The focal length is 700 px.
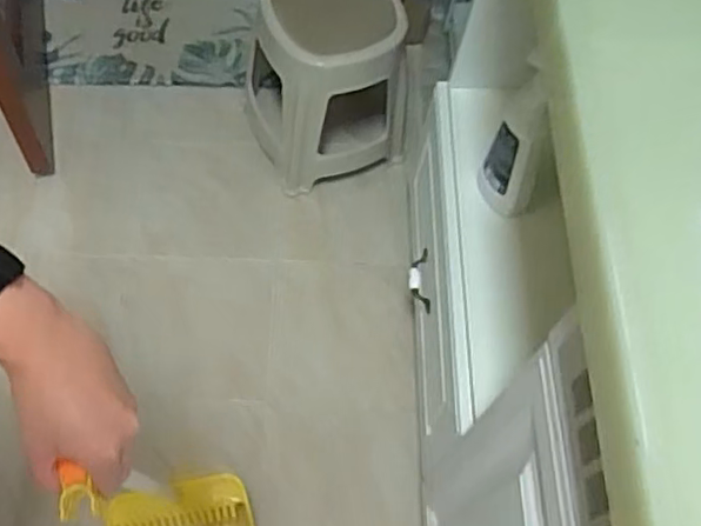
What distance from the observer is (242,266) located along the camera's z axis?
4.689 feet

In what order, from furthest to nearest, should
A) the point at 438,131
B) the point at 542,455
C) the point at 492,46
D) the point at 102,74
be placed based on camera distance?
1. the point at 102,74
2. the point at 438,131
3. the point at 492,46
4. the point at 542,455

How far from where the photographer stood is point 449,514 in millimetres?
1015

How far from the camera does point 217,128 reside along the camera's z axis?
5.130ft

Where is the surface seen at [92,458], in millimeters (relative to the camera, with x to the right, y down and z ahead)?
(-157, 119, 398)

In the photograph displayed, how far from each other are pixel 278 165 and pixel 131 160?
0.332 metres

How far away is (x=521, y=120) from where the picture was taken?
992 mm

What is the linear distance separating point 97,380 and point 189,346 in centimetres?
88.2

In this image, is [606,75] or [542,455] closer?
[542,455]

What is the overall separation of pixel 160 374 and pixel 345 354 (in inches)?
14.06

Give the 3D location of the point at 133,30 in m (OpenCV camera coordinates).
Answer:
(-0.552, -0.586, 1.744)

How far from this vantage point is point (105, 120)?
156.2 centimetres

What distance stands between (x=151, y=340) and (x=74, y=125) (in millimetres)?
592

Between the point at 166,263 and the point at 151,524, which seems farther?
the point at 166,263

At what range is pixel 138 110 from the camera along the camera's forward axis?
159.5 centimetres

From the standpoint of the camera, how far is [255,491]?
1.208 m

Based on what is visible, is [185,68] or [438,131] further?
[185,68]

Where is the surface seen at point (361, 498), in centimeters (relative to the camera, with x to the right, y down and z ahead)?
(1.5, 41.4, 122.3)

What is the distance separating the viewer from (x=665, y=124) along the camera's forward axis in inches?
55.94

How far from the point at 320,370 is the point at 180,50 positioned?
887 mm

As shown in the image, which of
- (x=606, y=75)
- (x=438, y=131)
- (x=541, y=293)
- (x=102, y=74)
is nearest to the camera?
(x=541, y=293)

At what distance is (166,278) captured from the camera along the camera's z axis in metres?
1.388

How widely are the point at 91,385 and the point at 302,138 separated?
106.9 centimetres
